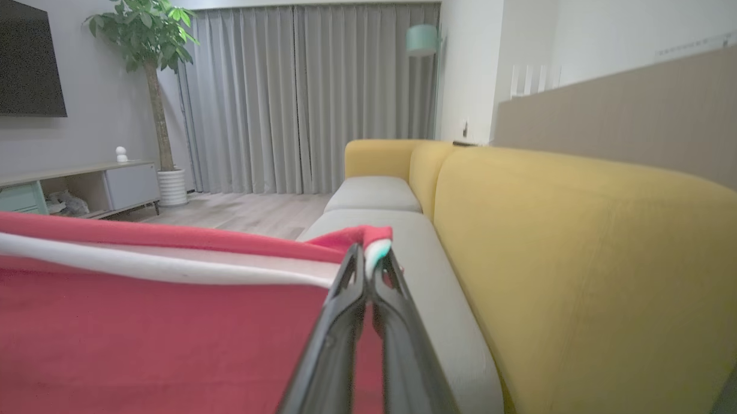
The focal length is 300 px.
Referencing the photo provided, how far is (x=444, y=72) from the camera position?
286.7 cm

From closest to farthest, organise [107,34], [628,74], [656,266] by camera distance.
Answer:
1. [656,266]
2. [628,74]
3. [107,34]

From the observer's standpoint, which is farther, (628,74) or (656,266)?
(628,74)

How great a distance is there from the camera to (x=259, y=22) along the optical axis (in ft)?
10.716

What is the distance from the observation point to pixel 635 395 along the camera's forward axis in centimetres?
41.8

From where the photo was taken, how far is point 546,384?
0.465 metres

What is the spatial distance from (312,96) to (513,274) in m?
3.274

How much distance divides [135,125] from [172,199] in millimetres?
765

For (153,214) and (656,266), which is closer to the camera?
(656,266)

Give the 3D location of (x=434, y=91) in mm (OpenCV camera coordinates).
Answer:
(725, -1271, 3352)

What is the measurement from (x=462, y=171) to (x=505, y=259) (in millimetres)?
500

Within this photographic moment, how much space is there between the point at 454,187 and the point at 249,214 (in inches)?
84.27

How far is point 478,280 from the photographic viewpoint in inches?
29.46

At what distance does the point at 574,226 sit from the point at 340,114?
10.647ft

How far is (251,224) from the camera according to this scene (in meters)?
2.367

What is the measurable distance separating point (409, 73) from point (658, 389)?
3.376 meters

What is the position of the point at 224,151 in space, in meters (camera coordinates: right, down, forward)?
(-1.719, -0.663, 3.562)

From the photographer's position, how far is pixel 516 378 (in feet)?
1.710

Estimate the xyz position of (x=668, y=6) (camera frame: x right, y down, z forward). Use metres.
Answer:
(0.905, -0.607, 0.873)

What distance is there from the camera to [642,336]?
0.397m

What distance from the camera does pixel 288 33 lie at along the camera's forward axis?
3.276m

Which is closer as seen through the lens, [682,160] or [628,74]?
[682,160]

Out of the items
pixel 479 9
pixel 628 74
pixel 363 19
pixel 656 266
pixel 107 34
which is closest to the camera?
pixel 656 266
